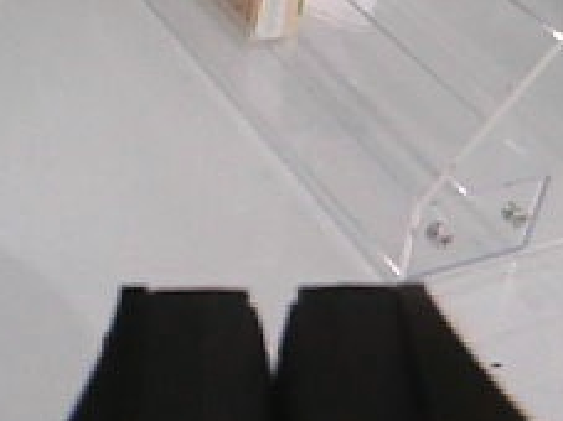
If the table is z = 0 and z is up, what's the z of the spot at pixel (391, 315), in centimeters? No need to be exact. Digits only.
18
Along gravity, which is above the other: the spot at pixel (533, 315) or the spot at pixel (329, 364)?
spot at pixel (329, 364)
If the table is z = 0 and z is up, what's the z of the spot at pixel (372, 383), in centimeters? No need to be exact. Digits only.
18
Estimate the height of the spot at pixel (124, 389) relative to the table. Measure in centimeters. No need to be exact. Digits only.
18
